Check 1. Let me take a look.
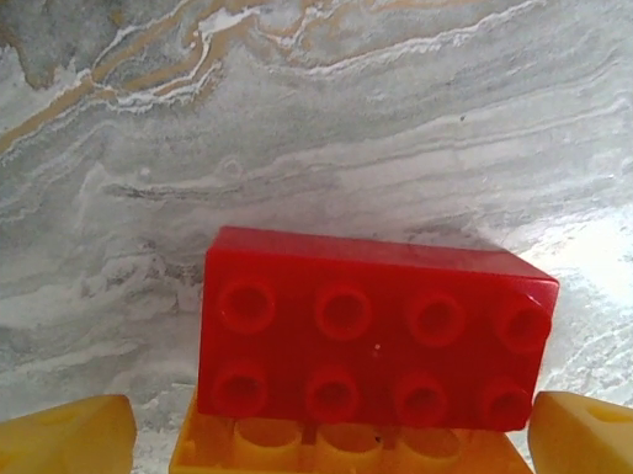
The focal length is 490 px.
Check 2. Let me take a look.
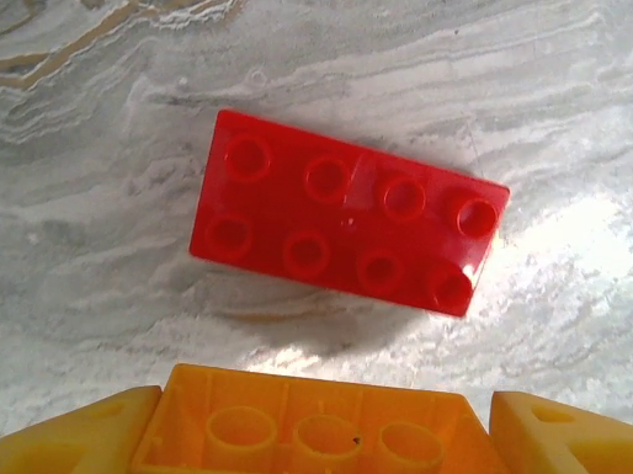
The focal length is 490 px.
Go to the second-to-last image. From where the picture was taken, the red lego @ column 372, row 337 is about 0.09 m away.
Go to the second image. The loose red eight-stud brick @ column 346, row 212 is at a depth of 0.10 m.
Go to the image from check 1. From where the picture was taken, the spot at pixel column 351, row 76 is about 0.09 m away.
